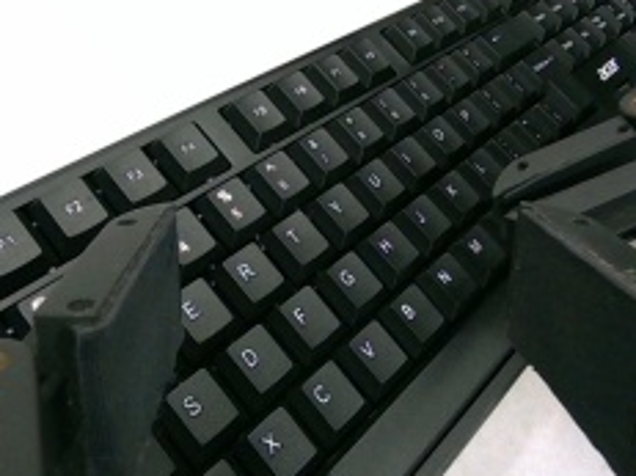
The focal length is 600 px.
**Question:** Camera distance of point (397, 436)? Give it in cm. Number only.
**Answer:** 15.9

**Question:** Which one is closer to the lens, the letter keys near (320, 315) or point (543, 287), in this image?
**Answer:** point (543, 287)

**Question:** How far into the scene is point (375, 144), counting from the camera? Give it in cm. Number only.
**Answer:** 20.3

**Question:** point (609, 312) vs point (549, 67), which is further away
**Answer:** point (549, 67)

**Question:** Compute the depth of point (23, 284) in camera coordinates. Give it in cm. Number only.
**Answer:** 14.3

**Question:** what is distance of point (108, 449) to the camera
Give it in cm. Number only.
**Answer:** 7.4

**Question:** Checking: how far is the letter keys near (320, 315) from point (375, 144)? Give it in cm. Number only.
**Answer:** 6.8

